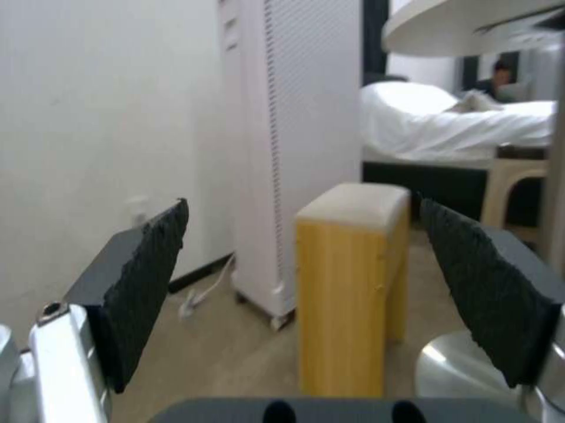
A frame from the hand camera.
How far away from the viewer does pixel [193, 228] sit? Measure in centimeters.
144.0 centimeters.
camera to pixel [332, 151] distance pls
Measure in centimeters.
116.3 centimeters.
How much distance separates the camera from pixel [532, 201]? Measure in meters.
1.164 meters.
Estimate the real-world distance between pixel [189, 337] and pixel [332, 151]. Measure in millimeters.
793 millimeters.
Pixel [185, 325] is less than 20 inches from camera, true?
No.
